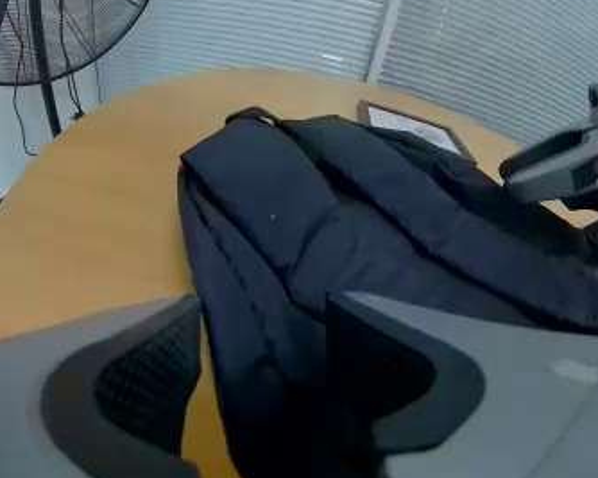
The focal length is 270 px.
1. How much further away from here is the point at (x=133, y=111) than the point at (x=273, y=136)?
4.8 inches.
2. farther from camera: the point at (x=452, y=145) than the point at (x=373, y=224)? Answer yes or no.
Yes.
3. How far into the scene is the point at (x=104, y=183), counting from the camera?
7.8 inches.
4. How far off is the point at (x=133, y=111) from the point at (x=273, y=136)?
10.1 inches.
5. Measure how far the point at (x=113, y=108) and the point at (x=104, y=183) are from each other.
6.9 inches.
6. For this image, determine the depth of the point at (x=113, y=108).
11.2 inches.
